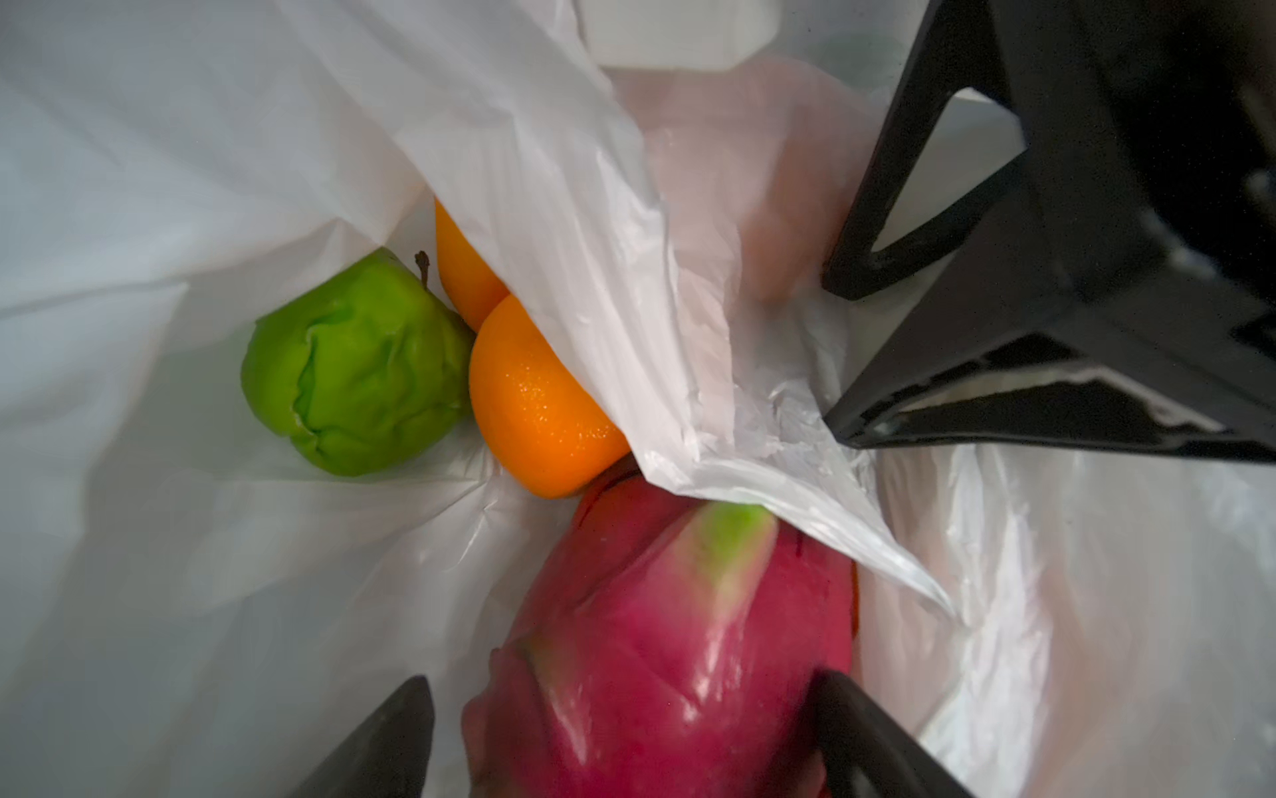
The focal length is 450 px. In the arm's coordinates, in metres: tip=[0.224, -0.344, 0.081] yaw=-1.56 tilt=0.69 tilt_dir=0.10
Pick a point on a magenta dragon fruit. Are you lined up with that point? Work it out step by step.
Magenta dragon fruit: pixel (676, 622)
Where the gripper would land if lowered vertically: (617, 695)
Offset right in the image ≈ 0.012 m
Offset up in the image ≈ 0.015 m
Image right, in the arm's axes = (cos(yaw), sin(yaw)) = (cos(-1.56), sin(-1.56)) = (0.011, -1.000)
Image up, in the arm's axes = (-sin(yaw), cos(yaw)) = (1.000, 0.011)
Move = offset right · image right + offset up · image up = 0.012 · (0.011, -1.000) + 0.015 · (1.000, 0.011) = (0.015, -0.012) m
New position = tip + move = (0.224, -0.344) + (0.015, -0.012) = (0.239, -0.356) m
Distance to move = √(0.015² + (-0.012)²) = 0.019 m
Lined up (within 0.02 m)? 0.019 < 0.02, so yes
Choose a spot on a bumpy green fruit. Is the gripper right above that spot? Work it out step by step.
Bumpy green fruit: pixel (359, 366)
Where the gripper would land if lowered vertically: (617, 695)
Offset right in the image ≈ -0.067 m
Offset up in the image ≈ 0.072 m
Image right, in the arm's axes = (cos(yaw), sin(yaw)) = (cos(-1.56), sin(-1.56)) = (0.011, -1.000)
Image up, in the arm's axes = (-sin(yaw), cos(yaw)) = (1.000, 0.011)
Move = offset right · image right + offset up · image up = -0.067 · (0.011, -1.000) + 0.072 · (1.000, 0.011) = (0.071, 0.068) m
New position = tip + move = (0.224, -0.344) + (0.071, 0.068) = (0.295, -0.276) m
Distance to move = √(0.071² + 0.068²) = 0.098 m
Lined up (within 0.02 m)? 0.098 ≥ 0.02, so no
